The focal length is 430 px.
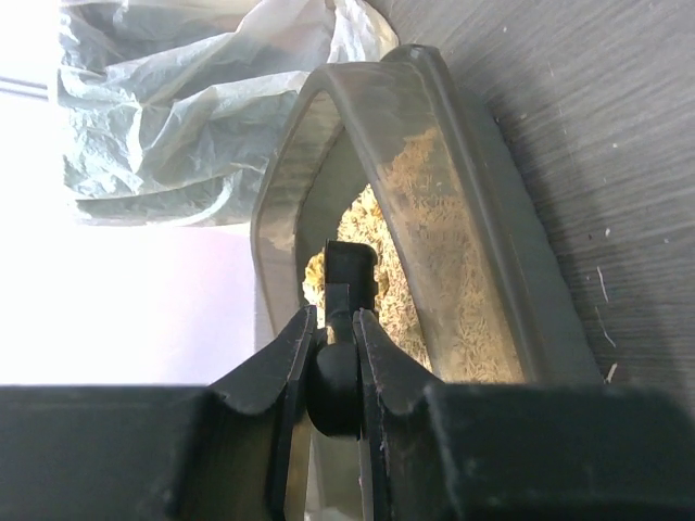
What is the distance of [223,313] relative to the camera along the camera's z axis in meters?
0.882

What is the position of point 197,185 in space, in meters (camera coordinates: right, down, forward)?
(-0.137, -0.076, 0.403)

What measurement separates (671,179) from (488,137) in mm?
90

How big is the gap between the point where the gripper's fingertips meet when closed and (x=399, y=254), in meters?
0.053

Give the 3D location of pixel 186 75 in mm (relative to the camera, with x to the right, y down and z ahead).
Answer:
(-127, -156, 347)

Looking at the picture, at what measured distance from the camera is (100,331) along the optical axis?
2.591ft

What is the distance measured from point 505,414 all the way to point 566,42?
258 millimetres

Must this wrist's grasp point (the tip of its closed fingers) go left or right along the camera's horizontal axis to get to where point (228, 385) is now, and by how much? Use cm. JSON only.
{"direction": "left", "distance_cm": 1.9}

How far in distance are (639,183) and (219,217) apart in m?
0.374

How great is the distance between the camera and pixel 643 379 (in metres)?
0.185

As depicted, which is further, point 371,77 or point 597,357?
point 371,77

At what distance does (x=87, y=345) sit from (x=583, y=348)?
2.720ft

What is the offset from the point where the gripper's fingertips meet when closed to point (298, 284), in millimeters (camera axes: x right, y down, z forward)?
(-38, 0, 248)

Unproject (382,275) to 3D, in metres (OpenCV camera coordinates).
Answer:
(0.035, 0.008, 0.366)

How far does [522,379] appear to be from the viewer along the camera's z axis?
0.164m

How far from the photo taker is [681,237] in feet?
0.570

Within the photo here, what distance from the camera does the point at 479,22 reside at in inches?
11.46

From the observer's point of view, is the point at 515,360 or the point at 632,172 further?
the point at 632,172

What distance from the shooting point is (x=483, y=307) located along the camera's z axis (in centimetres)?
17.2

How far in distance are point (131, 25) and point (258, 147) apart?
0.138 m

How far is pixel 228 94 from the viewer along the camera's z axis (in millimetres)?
353

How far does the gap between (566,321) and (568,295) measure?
19 mm

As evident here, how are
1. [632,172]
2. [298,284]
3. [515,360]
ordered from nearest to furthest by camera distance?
1. [515,360]
2. [632,172]
3. [298,284]

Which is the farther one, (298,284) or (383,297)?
(298,284)

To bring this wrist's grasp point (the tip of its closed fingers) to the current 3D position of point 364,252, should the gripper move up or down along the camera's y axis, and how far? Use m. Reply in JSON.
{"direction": "up", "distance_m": 0.025}

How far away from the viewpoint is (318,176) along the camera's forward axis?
1.236 ft

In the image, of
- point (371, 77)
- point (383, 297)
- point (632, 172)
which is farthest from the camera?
point (383, 297)
